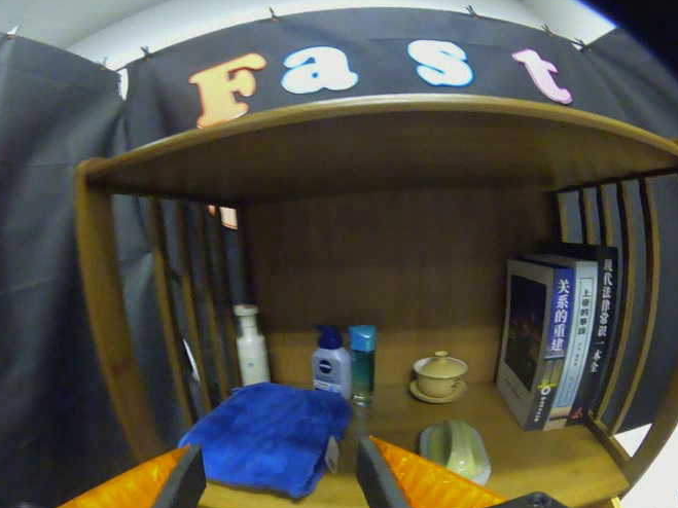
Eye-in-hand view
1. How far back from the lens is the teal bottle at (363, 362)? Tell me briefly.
19.3 inches, roughly.
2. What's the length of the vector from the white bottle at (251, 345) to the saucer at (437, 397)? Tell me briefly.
12.3 inches or so.
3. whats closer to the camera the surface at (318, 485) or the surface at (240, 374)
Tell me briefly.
The surface at (318, 485), I think.
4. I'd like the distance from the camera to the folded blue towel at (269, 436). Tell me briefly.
Somewhere near 12.4 inches.
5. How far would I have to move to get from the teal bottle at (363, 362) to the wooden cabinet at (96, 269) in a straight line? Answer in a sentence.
They're about 15.7 inches apart.
